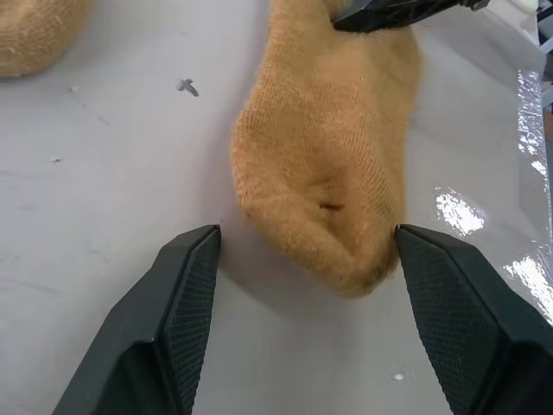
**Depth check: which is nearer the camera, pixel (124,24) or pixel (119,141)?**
pixel (119,141)

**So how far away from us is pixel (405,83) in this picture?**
17.9 cm

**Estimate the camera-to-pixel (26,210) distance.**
8.6 cm

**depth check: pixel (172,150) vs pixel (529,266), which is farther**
pixel (529,266)

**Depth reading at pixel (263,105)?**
11.8 cm

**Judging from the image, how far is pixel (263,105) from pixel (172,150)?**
3.5 cm

